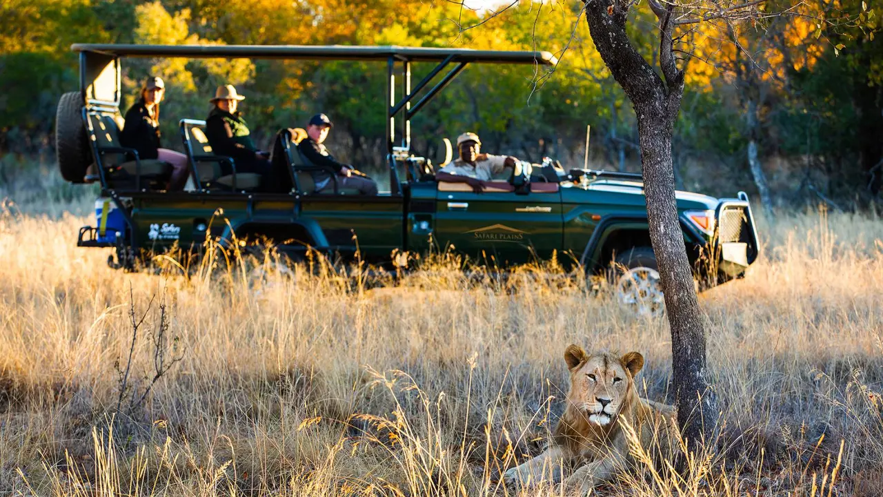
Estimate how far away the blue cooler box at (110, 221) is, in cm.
1685.9
